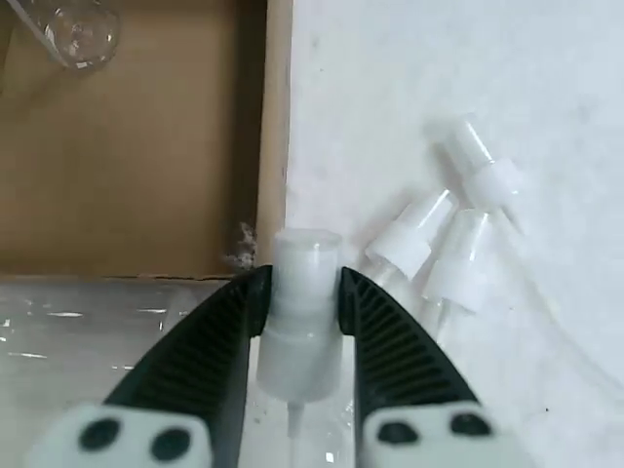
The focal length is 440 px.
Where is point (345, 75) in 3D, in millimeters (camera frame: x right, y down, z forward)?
(13, -80, 221)

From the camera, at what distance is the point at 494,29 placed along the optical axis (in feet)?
0.73

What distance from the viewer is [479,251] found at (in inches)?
7.45

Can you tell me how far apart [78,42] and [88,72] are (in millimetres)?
18

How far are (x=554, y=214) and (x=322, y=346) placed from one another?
134mm

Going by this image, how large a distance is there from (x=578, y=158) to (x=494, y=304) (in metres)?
0.08

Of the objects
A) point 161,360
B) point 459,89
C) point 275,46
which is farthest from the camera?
point 459,89

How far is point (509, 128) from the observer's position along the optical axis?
212mm

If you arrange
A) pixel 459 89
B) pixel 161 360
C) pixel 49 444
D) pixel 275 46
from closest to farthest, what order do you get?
pixel 49 444 < pixel 161 360 < pixel 275 46 < pixel 459 89

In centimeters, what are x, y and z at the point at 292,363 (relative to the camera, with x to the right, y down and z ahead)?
(-0.8, 3.9, 13.4)

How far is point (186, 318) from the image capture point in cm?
10.6

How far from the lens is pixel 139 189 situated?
8.29 inches

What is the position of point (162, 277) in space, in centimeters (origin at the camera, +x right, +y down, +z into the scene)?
(-7.0, 1.9, 19.5)

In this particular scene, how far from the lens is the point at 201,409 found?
8.2 cm

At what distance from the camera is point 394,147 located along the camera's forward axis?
0.695 ft

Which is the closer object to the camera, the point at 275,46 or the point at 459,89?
the point at 275,46

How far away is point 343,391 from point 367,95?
0.14 metres

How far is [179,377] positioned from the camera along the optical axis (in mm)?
88

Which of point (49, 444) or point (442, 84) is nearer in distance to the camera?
point (49, 444)

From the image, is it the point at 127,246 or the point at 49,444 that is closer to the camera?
the point at 49,444

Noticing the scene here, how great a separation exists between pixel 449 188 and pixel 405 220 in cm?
3.3

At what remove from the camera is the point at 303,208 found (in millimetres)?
207

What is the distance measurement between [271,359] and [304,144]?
0.11 metres
